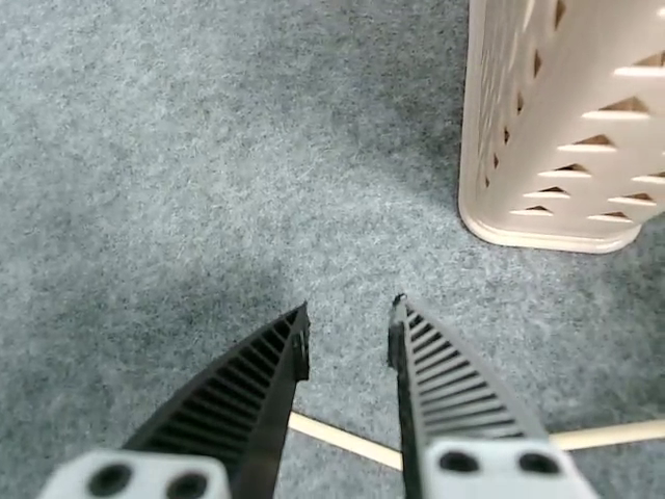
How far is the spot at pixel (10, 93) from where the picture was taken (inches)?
9.6 in.
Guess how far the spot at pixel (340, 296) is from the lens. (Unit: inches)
7.5 in.
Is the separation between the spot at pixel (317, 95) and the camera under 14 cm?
No.
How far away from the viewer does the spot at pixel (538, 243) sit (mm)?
184 mm.
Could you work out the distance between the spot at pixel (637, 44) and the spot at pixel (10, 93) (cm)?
27.6 cm.
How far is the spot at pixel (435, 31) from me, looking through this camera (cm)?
22.4 cm.
